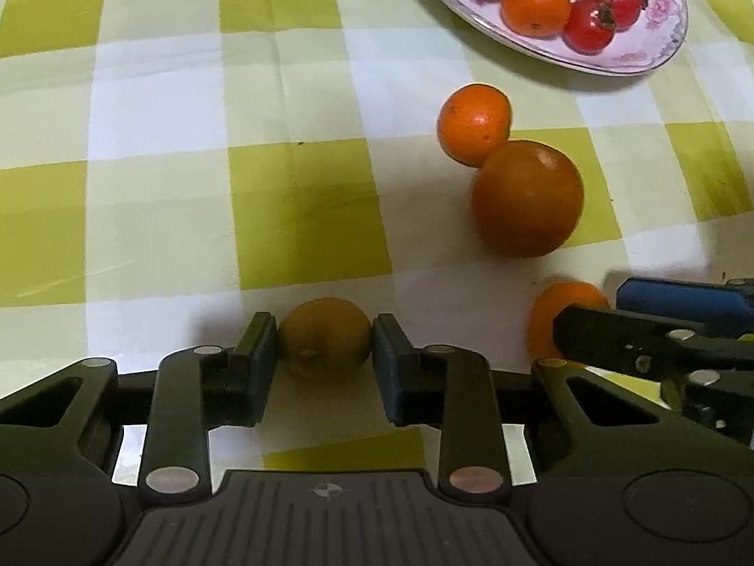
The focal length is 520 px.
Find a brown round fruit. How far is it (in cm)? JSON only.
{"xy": [526, 192], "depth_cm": 16.9}
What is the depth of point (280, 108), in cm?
20.6
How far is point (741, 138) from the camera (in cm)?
23.7
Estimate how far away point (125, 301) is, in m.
0.169
